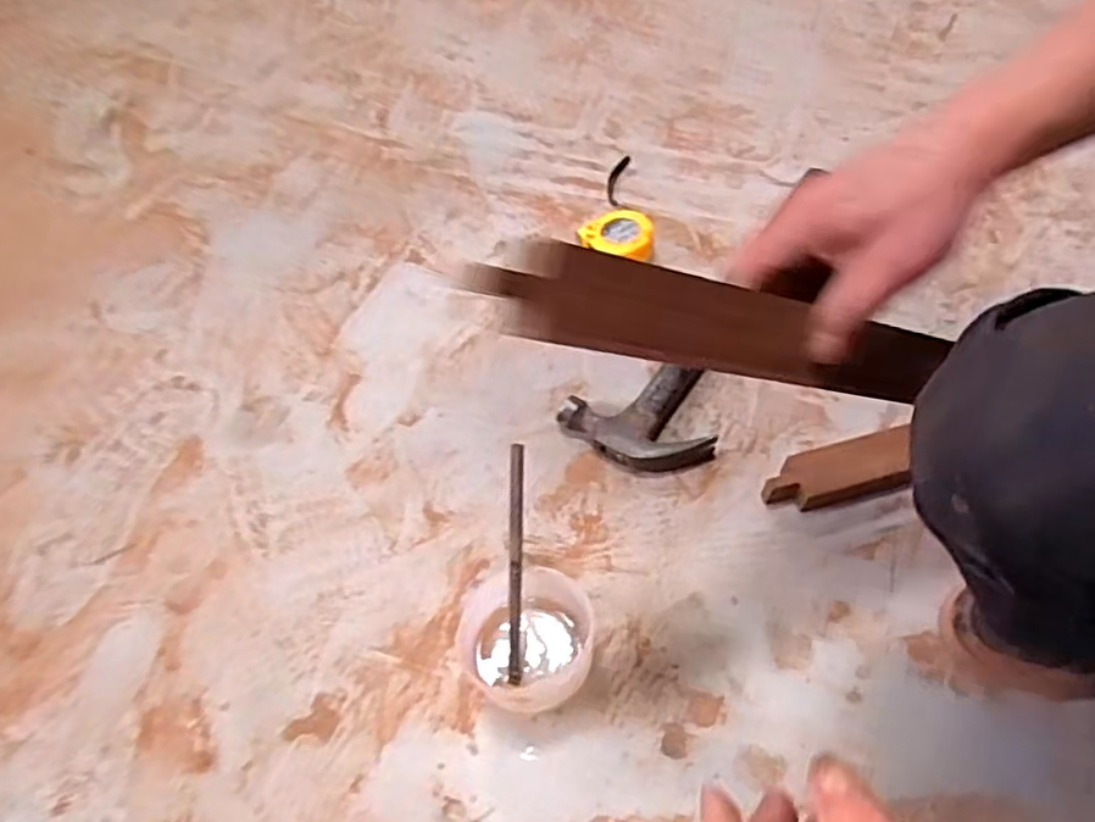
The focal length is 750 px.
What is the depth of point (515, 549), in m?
0.551
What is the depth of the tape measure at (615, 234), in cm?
79.5
